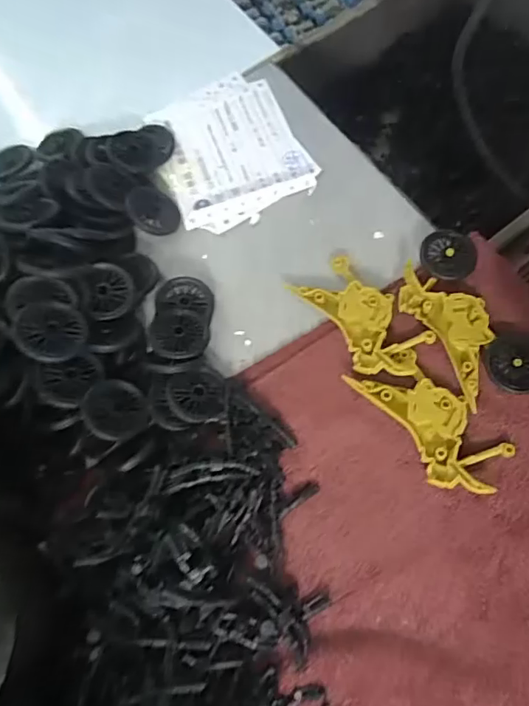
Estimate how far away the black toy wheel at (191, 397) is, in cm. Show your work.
Opposite edges: (164, 395), (225, 395)
Real span ~ 3.8 cm
Span in the image = 225 - 164 = 61 px
Focal length ~ 510 px
Depth = focal length * real span / span in the image = 510 * 3.8 / 61 = 31.8 cm
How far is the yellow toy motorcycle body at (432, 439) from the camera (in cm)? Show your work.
Opposite edges: (349, 376), (480, 495)
Real span ~ 10.9 cm
Span in the image = sqrt((480 - 349)**2 + (495 - 376)**2) = 177 px
Depth = focal length * real span / span in the image = 510 * 10.9 / 177 = 31.4 cm
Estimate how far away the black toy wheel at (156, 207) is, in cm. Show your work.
Opposite edges: (126, 210), (179, 210)
Real span ~ 3.9 cm
Span in the image = 179 - 126 = 53 px
Depth = focal length * real span / span in the image = 510 * 3.9 / 53 = 37.5 cm
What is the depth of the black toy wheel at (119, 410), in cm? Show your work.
Opposite edges: (80, 412), (149, 412)
Real span ~ 4.1 cm
Span in the image = 149 - 80 = 69 px
Depth = focal length * real span / span in the image = 510 * 4.1 / 69 = 30.3 cm
